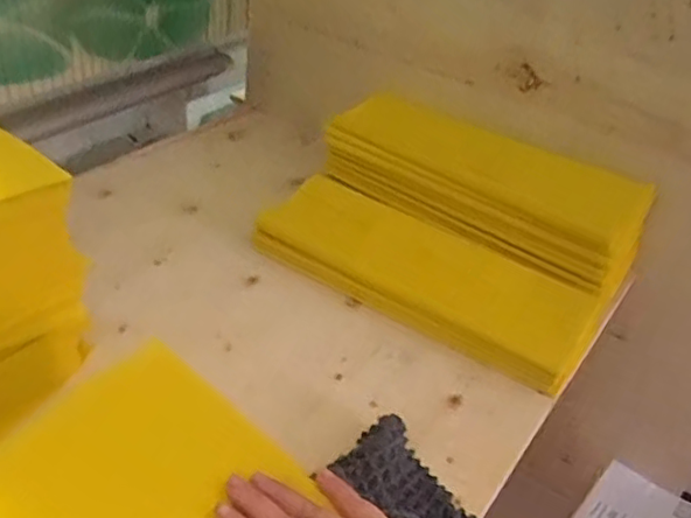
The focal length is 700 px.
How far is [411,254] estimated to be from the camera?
29.69 inches

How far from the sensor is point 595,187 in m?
0.796

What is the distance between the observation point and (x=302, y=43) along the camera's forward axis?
103.2 cm

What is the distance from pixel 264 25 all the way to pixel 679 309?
69.8 cm

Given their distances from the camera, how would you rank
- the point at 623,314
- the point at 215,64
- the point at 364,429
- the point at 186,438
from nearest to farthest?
the point at 186,438 → the point at 364,429 → the point at 623,314 → the point at 215,64

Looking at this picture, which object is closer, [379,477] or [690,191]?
[379,477]

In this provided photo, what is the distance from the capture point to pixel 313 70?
3.425ft

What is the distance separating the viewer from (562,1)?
803 millimetres

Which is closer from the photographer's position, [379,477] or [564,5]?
[379,477]

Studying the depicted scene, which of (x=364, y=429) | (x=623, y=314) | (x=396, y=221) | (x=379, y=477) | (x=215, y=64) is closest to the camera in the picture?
(x=379, y=477)

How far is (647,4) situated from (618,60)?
0.076 m

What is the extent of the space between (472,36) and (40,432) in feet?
2.161

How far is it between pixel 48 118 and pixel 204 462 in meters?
0.724

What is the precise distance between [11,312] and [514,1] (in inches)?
25.34

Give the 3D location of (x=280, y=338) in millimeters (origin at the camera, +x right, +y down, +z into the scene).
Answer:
(-64, 79, 691)

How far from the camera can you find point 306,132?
101.1cm

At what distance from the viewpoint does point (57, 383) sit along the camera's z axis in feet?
1.982

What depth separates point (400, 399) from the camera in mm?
632

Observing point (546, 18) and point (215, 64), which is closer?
point (546, 18)

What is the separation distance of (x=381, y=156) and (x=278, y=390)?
0.330 meters

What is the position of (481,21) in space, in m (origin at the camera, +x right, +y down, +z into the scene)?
(0.163, -0.285, 0.840)

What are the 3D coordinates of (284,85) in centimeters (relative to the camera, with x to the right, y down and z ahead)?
(-9.5, -26.9, 108.3)

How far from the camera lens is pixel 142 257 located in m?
0.764
